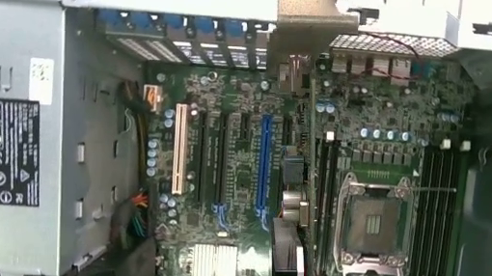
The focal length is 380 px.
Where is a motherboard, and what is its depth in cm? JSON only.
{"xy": [379, 136], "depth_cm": 37.7}
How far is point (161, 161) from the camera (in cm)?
37.1
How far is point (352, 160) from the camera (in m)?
0.378
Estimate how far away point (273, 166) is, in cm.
37.6
